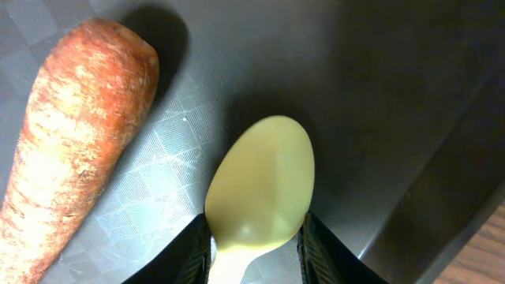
> For the orange carrot to come late in a sideways sweep across the picture, which side should the sweep start on, left or right?
right
> With columns numbered from the right edge, is the column shift that would bring the orange carrot to the centre negative or positive?
negative
